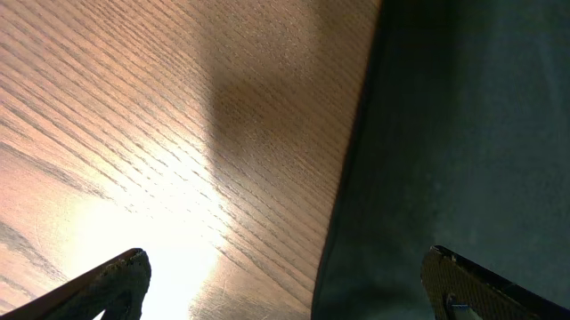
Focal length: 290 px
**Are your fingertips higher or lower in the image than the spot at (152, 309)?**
higher

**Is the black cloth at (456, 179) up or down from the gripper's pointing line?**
down

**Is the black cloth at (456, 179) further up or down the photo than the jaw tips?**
up

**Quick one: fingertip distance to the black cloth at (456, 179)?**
~0.158 m

